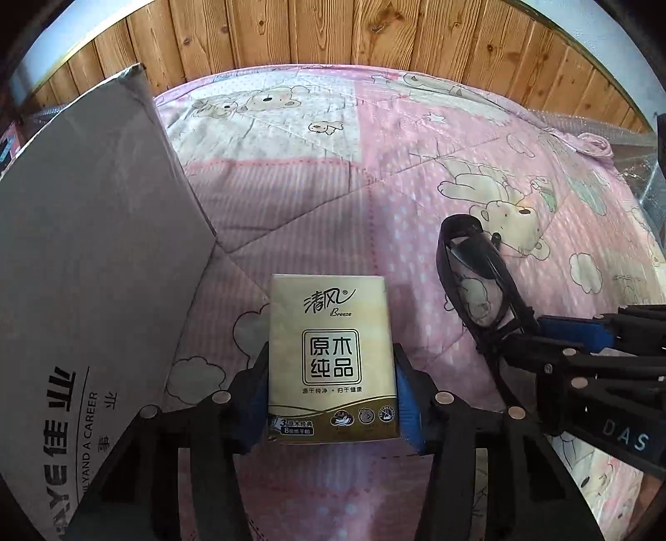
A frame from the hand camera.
Relative to the camera, the pink bed quilt at pixel <291, 200> sits at a depth of 168 millimetres.
Of the surface at <343, 210> and the surface at <133, 349>, the one in front from the camera's view is the surface at <133, 349>.
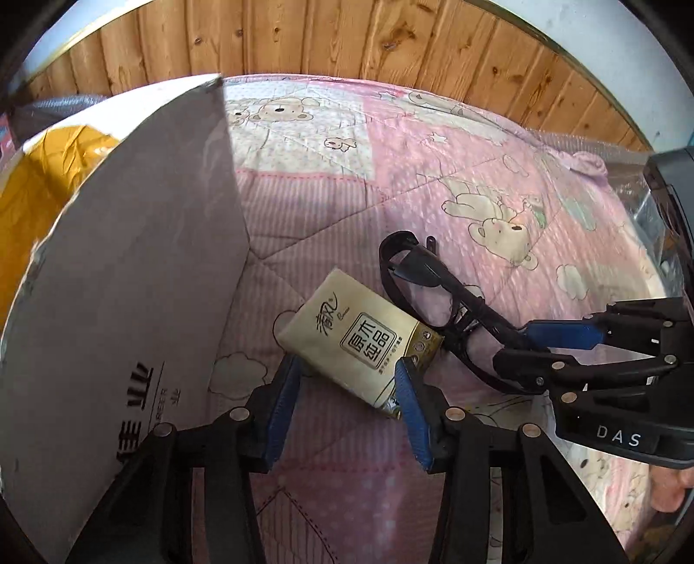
Relative to the camera, the tall cardboard box at pixel <121, 282> sits at a depth of 53 millimetres.
Of the surface at <156, 244> and the surface at <365, 509>, the one in front from the camera's view is the surface at <156, 244>.
